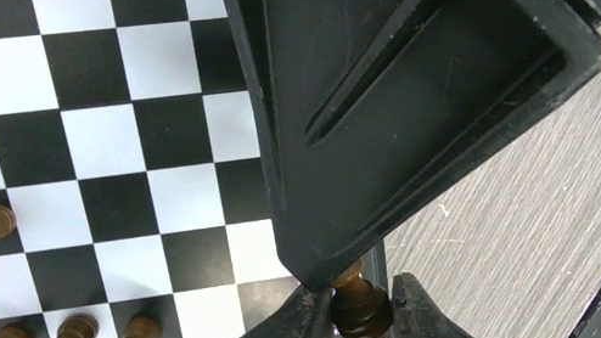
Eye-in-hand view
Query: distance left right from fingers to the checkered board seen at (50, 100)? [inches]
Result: 5.5 inches to the left.
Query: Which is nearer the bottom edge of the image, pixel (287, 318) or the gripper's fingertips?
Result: Pixel (287, 318) is closer to the bottom edge than the gripper's fingertips.
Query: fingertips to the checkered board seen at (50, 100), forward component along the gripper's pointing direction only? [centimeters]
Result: 10.6 centimeters from the fingertips.
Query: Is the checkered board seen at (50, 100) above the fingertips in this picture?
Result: Yes.
